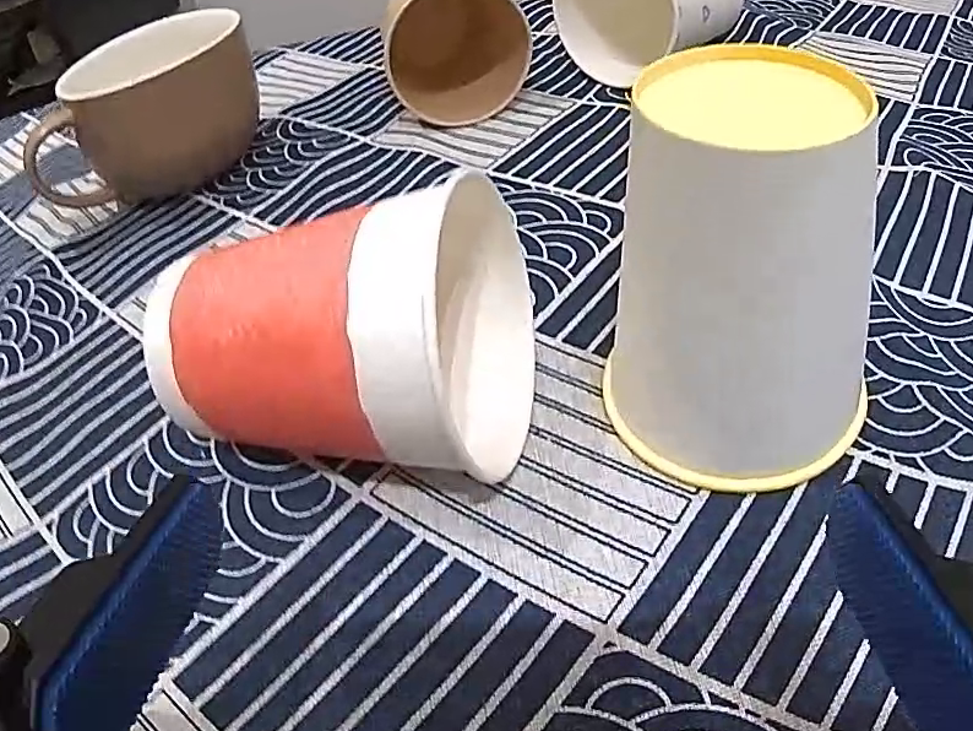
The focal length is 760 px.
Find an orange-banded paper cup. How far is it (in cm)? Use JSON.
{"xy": [375, 331], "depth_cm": 15.6}
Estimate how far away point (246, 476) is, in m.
0.203
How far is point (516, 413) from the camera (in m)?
0.207
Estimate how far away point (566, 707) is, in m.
0.141
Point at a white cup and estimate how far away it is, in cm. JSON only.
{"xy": [628, 0], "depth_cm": 35.4}
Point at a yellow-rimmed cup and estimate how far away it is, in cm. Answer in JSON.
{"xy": [750, 210], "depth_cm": 14.2}
